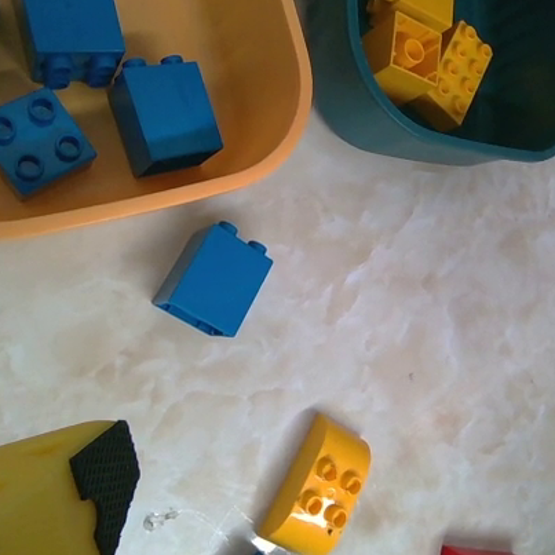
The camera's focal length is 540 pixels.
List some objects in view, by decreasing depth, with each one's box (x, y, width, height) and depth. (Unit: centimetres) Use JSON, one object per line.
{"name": "yellow toy block", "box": [413, 21, 80, 111], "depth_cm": 33.7}
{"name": "yellow toy block", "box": [362, 11, 80, 95], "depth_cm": 28.5}
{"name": "blue toy block", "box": [153, 222, 120, 115], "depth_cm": 22.8}
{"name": "blue toy block", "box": [109, 55, 114, 123], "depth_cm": 21.9}

